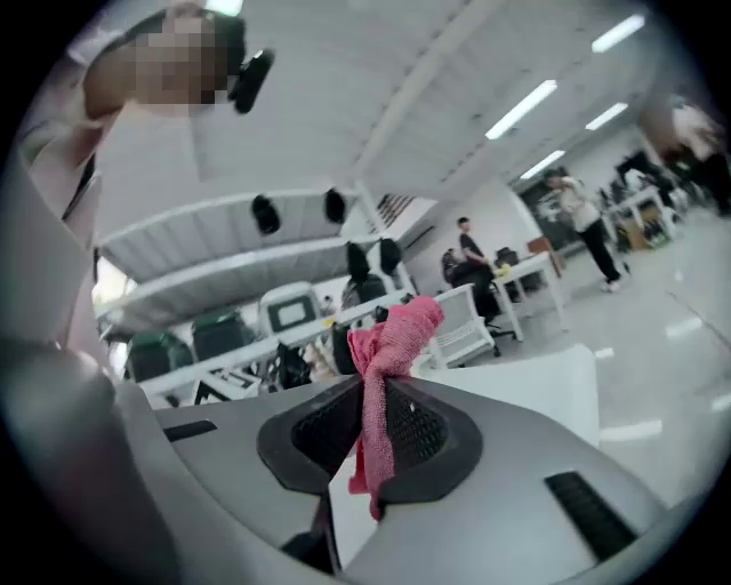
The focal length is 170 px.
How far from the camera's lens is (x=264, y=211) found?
77.7 cm

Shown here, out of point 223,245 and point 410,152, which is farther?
point 410,152

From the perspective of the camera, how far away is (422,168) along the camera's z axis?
2.565 meters

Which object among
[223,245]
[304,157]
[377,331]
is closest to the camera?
[377,331]

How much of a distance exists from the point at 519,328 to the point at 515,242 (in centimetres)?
281.3

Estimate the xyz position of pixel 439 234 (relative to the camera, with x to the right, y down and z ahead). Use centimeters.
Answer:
(185.1, -158.2, 463.0)

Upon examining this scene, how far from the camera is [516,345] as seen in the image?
61.65 inches

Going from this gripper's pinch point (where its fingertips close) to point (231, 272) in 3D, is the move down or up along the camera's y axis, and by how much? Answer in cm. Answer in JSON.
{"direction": "up", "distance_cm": 14.6}

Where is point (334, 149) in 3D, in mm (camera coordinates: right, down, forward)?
(-488, -1711, 1718)

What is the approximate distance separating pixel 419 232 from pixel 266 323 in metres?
4.847

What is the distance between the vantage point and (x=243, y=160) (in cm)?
130.3

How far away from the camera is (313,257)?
104.2 centimetres

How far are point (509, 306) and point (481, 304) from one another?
0.320m

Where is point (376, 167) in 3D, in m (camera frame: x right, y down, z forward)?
(0.029, -1.811, 2.228)

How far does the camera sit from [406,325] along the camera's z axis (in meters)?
0.108

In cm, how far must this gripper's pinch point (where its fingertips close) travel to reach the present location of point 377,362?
1.5

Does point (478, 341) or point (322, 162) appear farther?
point (322, 162)

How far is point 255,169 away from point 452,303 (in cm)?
239.2

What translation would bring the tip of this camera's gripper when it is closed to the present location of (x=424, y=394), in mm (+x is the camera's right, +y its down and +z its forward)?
(32, 0, -29)

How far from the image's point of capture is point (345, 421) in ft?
0.269

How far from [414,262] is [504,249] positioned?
2.775 metres

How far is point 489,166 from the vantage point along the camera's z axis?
2.880 m

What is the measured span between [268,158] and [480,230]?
4.493m

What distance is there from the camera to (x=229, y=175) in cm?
130.6

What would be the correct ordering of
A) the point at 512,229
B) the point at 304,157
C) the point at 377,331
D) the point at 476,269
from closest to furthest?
the point at 377,331
the point at 304,157
the point at 476,269
the point at 512,229

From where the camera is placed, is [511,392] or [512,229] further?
[512,229]

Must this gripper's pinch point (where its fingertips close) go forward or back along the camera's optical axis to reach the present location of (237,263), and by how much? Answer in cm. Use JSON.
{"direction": "forward", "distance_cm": 59.2}
